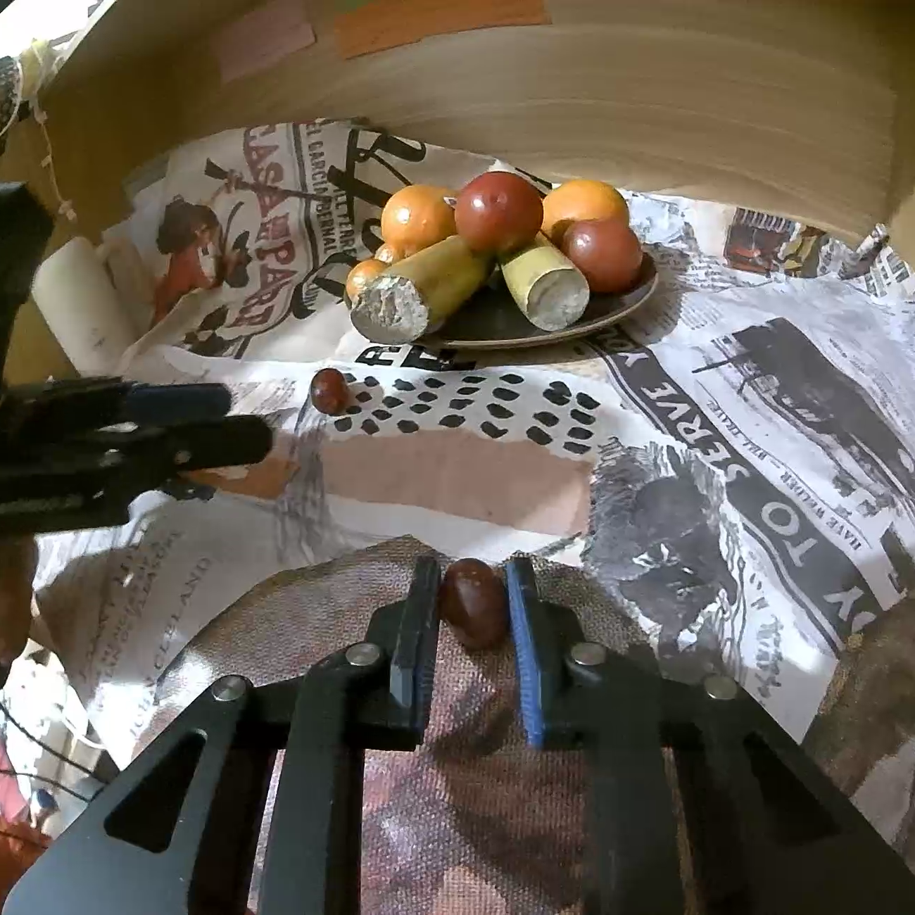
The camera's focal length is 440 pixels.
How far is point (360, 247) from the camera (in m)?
0.338
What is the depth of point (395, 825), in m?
0.076
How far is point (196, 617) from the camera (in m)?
0.125
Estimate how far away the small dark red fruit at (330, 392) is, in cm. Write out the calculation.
Physical size ≈ 2.0 cm
Edges: (315, 408), (345, 378)
Size in pixels = √((345 − 315)² + (408 − 378)²) = 42 px
Distance = focal length × physical size / size in pixels = 440 × 2.0 / 42 = 21.0 cm
